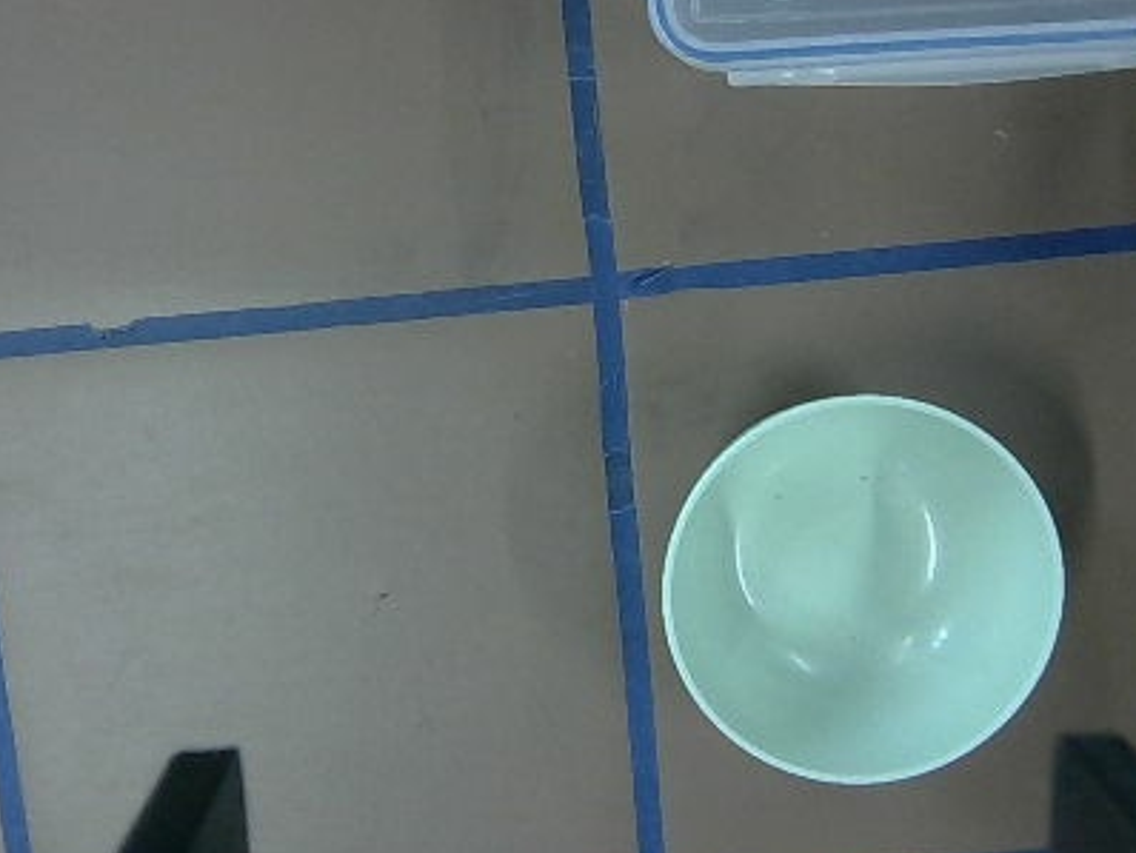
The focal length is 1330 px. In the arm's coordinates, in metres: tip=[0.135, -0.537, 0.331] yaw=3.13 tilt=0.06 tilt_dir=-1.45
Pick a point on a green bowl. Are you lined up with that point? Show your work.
Green bowl: at (863, 566)
Where the gripper would land: (586, 404)
Gap right in the picture ~ 0.103 m
Gap up in the picture ~ -0.063 m
Picture right, in the arm's axes = (cos(yaw), sin(yaw)) = (cos(3.13), sin(3.13)) = (-1.000, 0.012)
Picture up, in the arm's axes = (-sin(yaw), cos(yaw)) = (-0.012, -1.000)
Move = gap right * picture right + gap up * picture up = 0.103 * (-1.000, 0.012) + (-0.063) * (-0.012, -1.000) = (-0.102, 0.064) m
Goal = tip + move = (0.135, -0.537) + (-0.102, 0.064) = (0.033, -0.473) m
Length of the move = sqrt((-0.102)**2 + 0.064**2) = 0.120 m
Lined up (within 0.02 m)? 0.120 >= 0.02, so no
